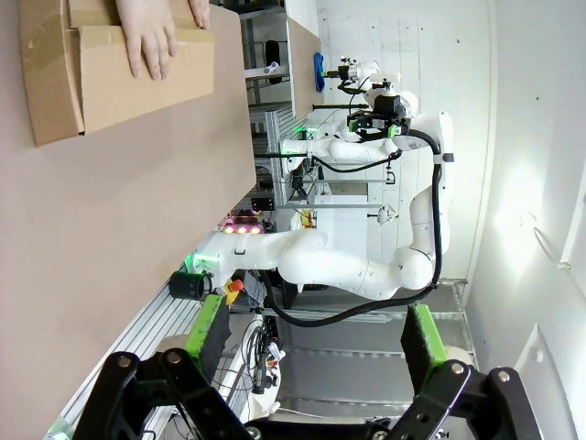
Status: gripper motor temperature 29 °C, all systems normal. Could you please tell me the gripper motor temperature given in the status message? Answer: 29 °C
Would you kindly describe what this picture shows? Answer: A sideways view of a workspace shows hands on a cardboard box on a brownish table, white robot arms with black cables, and a black gripper with green-marked fingers in the foreground.
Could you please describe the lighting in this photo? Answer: The scene is brightly lit, with a strong glare on the pale surface at the right.
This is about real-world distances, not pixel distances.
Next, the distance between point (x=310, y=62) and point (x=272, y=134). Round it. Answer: Around 67 cm
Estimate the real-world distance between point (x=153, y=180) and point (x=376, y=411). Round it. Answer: Around 305 cm
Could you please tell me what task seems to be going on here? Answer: Someone seems to be handling a cardboard box on a table, perhaps opening or closing it.
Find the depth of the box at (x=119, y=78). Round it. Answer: Around 35 cm
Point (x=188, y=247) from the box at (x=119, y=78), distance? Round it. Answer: Around 45 cm
